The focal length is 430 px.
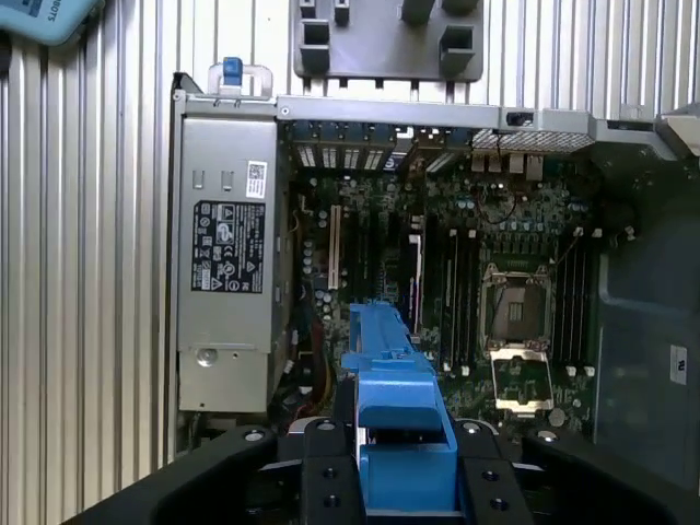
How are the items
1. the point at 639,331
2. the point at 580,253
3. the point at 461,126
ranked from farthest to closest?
the point at 580,253
the point at 639,331
the point at 461,126

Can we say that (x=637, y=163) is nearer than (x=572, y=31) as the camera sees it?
Yes

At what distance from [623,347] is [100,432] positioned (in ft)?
1.841

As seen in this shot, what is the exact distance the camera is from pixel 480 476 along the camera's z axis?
0.085 metres

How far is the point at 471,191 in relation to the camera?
0.451 metres

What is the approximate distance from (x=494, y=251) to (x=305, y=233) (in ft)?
0.654

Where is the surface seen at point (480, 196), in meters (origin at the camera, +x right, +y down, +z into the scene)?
(0.136, -0.072, 0.452)

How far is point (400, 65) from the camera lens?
1.528ft

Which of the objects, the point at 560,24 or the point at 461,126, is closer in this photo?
the point at 461,126

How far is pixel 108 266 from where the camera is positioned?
0.463 m

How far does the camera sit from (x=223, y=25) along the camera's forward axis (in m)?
0.463

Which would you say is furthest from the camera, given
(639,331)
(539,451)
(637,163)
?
(639,331)

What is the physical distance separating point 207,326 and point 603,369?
407 millimetres

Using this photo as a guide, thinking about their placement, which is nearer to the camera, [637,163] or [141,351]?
[637,163]

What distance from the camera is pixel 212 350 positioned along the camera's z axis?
0.304 meters

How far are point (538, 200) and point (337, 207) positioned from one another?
216mm

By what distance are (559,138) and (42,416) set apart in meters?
0.590

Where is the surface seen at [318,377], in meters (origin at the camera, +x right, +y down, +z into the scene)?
(-0.030, 0.101, 0.384)

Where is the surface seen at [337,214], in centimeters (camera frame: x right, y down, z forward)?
(-1.5, -5.1, 43.6)

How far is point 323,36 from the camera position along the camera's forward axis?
1.441 ft

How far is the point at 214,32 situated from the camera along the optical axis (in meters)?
0.463

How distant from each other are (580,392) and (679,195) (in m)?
0.229

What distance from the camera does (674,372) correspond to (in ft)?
1.176
